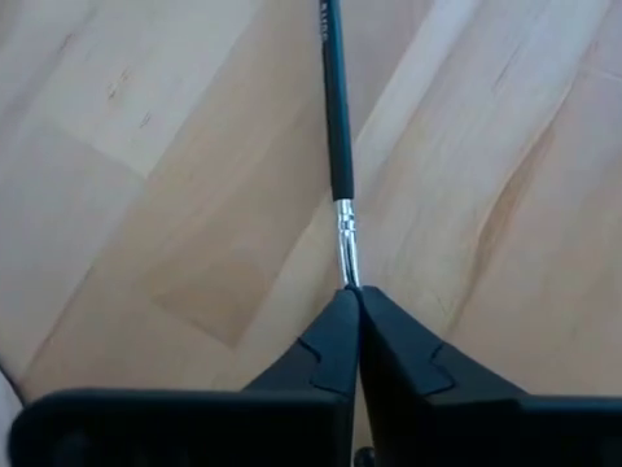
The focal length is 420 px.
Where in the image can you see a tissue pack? no tissue pack visible
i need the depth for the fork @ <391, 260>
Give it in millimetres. no fork visible
